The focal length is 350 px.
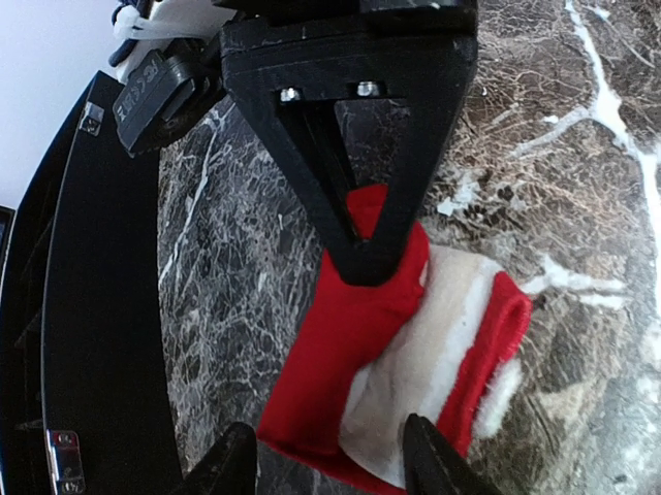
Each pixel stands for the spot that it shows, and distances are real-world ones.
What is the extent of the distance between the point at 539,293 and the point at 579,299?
14 millimetres

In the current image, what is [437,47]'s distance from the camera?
6.4cm

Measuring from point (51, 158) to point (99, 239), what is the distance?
0.189 m

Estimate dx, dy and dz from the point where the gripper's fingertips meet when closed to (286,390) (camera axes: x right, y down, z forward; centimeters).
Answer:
(-1.4, -0.9, 1.4)

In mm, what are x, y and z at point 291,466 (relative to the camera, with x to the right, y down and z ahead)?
(-12, 90, 128)

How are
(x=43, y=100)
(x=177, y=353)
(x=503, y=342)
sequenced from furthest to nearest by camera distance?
(x=43, y=100) > (x=177, y=353) > (x=503, y=342)

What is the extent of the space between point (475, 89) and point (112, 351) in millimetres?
219

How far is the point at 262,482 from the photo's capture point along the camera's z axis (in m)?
0.133

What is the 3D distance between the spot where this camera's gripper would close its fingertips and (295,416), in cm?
1.4

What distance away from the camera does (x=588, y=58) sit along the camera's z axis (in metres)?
0.101

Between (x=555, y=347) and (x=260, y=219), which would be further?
(x=260, y=219)

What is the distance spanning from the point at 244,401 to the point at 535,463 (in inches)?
4.84

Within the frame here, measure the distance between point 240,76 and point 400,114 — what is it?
0.272ft

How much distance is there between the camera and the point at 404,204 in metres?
0.092

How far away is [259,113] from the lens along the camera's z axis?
0.091 m

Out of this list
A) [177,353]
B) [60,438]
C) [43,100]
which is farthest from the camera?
[43,100]

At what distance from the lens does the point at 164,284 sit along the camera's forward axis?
21.0cm

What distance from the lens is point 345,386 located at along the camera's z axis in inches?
4.16

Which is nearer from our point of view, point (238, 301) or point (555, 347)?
point (555, 347)

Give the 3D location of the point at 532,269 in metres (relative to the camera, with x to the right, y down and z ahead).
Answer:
(0.068, 0.007, 0.101)

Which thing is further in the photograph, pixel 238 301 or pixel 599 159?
pixel 238 301

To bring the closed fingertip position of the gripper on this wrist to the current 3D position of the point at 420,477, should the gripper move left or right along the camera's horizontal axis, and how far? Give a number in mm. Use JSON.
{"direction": "right", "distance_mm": 22}

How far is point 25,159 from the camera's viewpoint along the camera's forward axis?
382 millimetres

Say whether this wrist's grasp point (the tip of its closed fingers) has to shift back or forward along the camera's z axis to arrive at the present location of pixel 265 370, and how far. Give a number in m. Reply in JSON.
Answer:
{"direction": "forward", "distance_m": 0.056}

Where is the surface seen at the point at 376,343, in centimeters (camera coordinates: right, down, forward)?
(1.7, 2.9, 10.6)

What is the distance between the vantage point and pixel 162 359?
19.1 centimetres

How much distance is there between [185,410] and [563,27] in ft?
0.876
